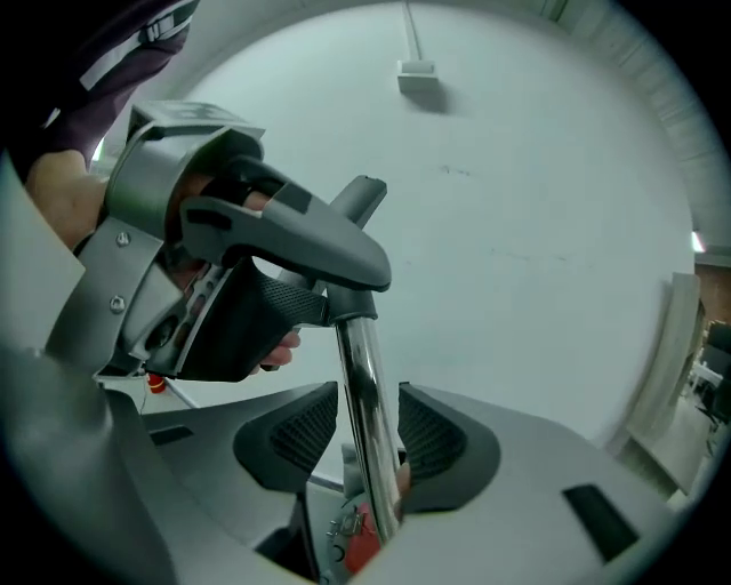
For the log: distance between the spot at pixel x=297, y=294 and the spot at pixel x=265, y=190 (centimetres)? around 7 centimeters
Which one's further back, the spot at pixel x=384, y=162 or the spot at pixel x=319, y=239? the spot at pixel x=384, y=162
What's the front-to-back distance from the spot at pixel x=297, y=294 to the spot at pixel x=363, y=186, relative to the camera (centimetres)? around 7 centimeters
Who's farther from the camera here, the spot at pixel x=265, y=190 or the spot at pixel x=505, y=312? the spot at pixel x=505, y=312
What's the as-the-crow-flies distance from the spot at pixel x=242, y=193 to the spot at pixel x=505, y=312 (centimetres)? around 42 centimeters
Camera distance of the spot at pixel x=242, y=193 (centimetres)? around 8 centimeters
